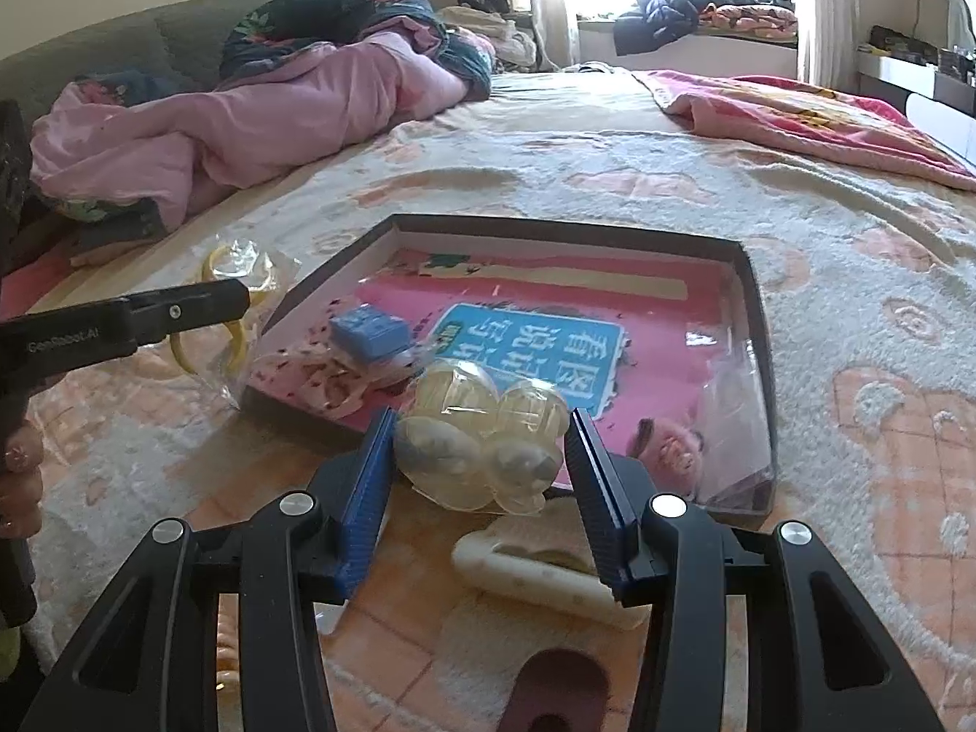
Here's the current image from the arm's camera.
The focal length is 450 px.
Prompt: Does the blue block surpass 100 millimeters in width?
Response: Nope

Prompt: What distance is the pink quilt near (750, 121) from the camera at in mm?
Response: Estimated at 589 millimeters.

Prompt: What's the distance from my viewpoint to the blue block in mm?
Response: I'd say 235 millimeters.

